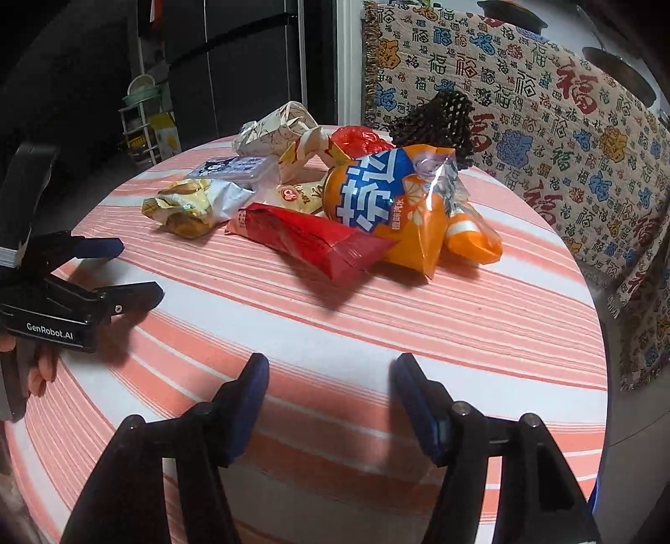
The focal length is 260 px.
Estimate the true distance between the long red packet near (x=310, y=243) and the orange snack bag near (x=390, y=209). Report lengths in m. 0.054
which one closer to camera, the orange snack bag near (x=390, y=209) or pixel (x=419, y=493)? pixel (x=419, y=493)
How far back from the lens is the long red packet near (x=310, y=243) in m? 0.132
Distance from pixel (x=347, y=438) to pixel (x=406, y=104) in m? 0.719
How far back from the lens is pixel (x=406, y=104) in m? 0.523
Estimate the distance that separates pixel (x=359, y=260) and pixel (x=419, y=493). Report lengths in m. 0.114
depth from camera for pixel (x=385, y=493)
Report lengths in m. 0.082
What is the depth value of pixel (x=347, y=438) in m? 0.101
